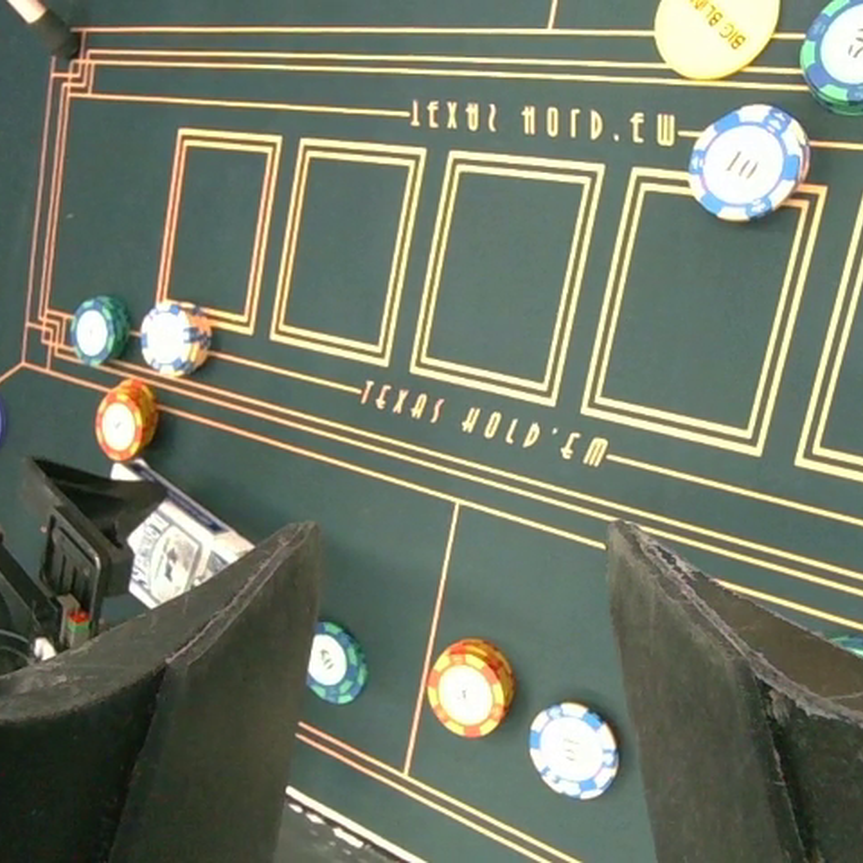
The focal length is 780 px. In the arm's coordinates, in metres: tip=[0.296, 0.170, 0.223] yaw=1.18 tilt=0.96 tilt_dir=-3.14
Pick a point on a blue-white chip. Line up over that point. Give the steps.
Blue-white chip: at (576, 756)
Going straight down, the gripper lands at: (691, 523)
Error right in the image ≈ -0.050 m
Error up in the image ≈ -0.104 m
Image right, in the arm's axes = (cos(yaw), sin(yaw)) = (cos(1.18), sin(1.18)) = (0.381, 0.925)
Image up, in the arm's axes = (-sin(yaw), cos(yaw)) = (-0.925, 0.381)
Move = error right * image right + error up * image up = -0.050 * (0.381, 0.925) + (-0.104) * (-0.925, 0.381) = (0.077, -0.086) m
Goal = tip + move = (0.296, 0.170) + (0.077, -0.086) = (0.373, 0.084) m
Distance to move = sqrt(0.077^2 + (-0.086)^2) = 0.115 m
Already lined up (within 0.02 m)? 0.115 >= 0.02, so no
